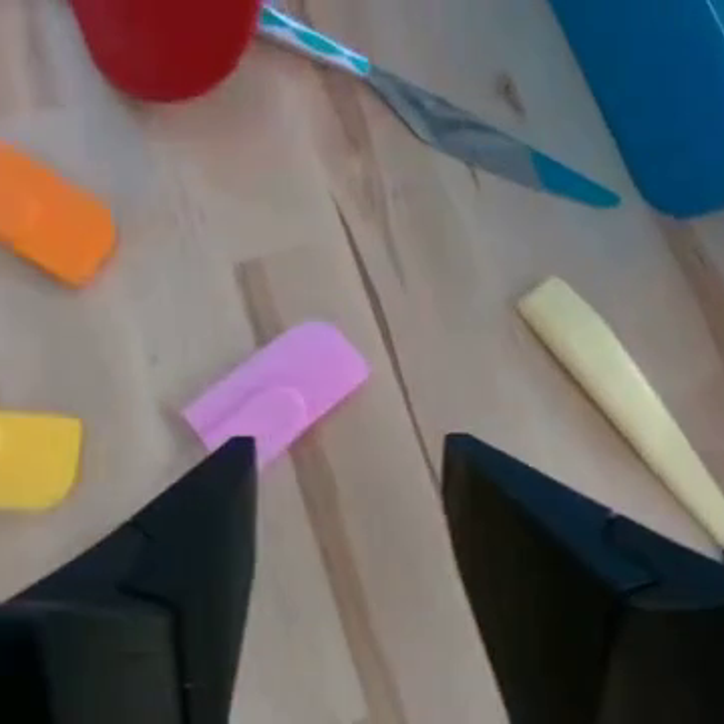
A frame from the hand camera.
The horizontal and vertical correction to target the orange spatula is 0.106 meters left and 0.024 meters up.
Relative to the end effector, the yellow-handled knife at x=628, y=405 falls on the right.
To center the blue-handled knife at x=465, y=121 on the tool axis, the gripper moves 0.054 meters right and 0.052 meters up.
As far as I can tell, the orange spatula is 0.228 meters from the camera.
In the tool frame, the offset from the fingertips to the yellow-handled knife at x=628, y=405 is 0.101 meters right, 0.038 meters down and 0.107 meters forward.
